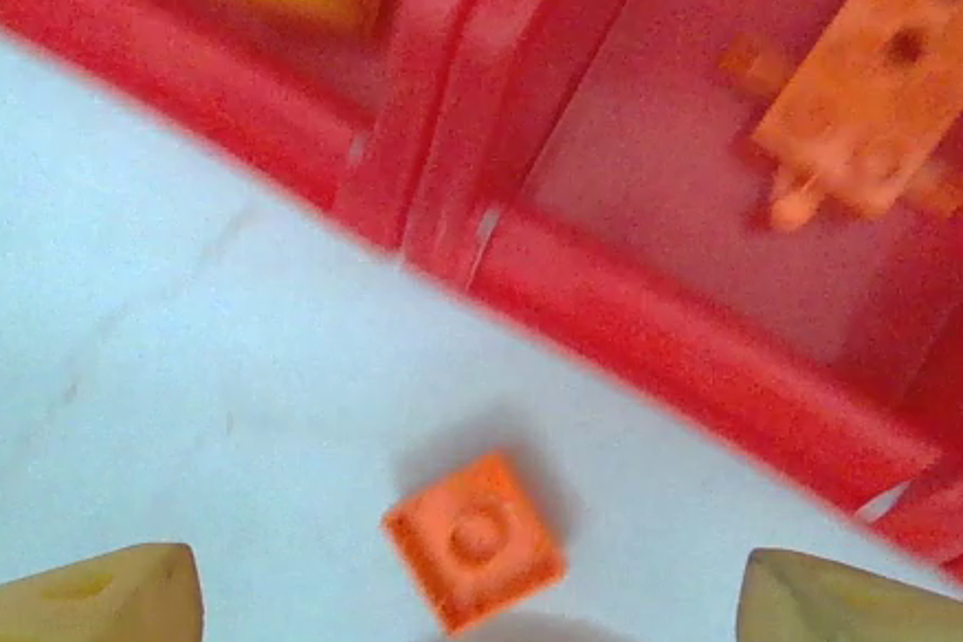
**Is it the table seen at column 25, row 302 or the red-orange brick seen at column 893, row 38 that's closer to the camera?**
The red-orange brick

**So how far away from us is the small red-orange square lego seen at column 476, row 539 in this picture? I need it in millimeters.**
199 mm

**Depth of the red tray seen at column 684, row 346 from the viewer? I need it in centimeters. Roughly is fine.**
16 cm

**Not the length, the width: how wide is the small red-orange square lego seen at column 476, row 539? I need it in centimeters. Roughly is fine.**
3 cm

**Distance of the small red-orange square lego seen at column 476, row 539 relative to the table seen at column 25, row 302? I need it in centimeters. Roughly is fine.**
13 cm

